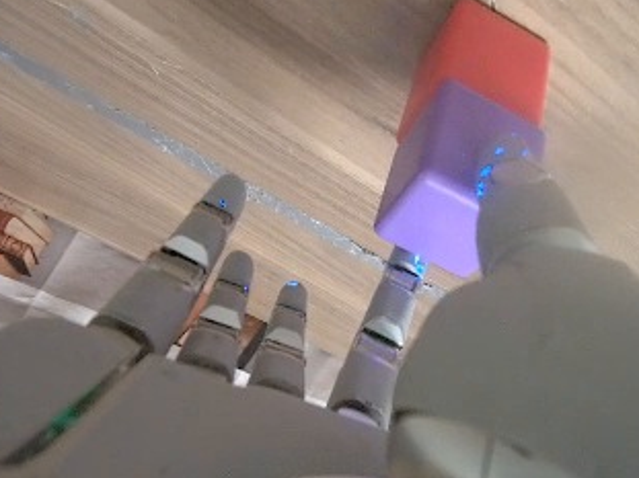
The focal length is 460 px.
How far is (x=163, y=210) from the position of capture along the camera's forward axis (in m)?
0.406

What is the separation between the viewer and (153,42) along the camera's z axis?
249 millimetres

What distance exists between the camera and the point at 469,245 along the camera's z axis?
0.473ft

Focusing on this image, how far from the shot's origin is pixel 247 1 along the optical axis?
211mm

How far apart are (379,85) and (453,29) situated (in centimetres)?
5.7

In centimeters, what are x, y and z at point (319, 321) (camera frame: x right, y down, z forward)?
(0.1, 8.5, 50.3)

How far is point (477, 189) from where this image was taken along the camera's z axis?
12.8 cm

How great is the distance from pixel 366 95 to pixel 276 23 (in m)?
0.051

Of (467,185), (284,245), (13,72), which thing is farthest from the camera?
(284,245)

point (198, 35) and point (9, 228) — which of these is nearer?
point (198, 35)

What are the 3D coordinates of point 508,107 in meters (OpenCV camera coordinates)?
(0.063, -0.040, 0.154)

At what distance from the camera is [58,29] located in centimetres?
26.8

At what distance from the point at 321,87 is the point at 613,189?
15.2cm

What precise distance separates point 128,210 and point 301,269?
0.544ft

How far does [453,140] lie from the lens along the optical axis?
0.466 ft

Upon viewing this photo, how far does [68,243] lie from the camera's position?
515 mm

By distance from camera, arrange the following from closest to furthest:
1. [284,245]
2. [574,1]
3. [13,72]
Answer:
[574,1] < [13,72] < [284,245]

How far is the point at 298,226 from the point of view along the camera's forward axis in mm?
354

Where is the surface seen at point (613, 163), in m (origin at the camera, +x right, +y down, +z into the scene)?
(0.137, -0.032, 0.211)

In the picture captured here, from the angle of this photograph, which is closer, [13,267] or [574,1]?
[574,1]

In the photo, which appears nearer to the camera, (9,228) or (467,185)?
(467,185)

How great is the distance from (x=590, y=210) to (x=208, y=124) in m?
0.222

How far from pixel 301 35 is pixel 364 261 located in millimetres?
183
